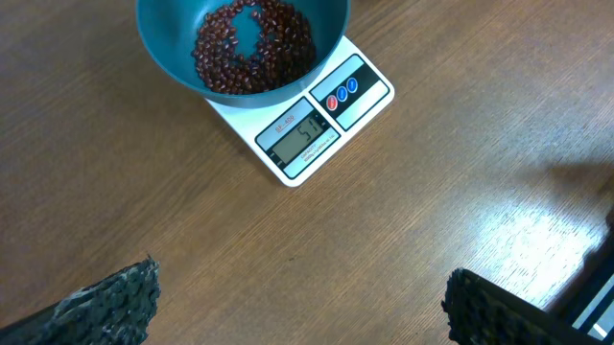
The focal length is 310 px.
Tool tip moves 0.4 m along its heading. Still short of the blue round button at <352, 82> afterwards?
1. No
2. Yes
1.

Which way should the end effector shift to line up with the blue round button at <352, 82>, left or right?
1. right
2. left
1.

Checking alignment with the scale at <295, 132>: does the arm go left or right?
1. left
2. right
1.

Operator here: in the gripper camera, should I jog up or down to aim at the blue round button at <352, 82>?
1. up
2. down
1.

How far forward until the jaws are level with the scale?
1. 0.226 m
2. 0.465 m
1.

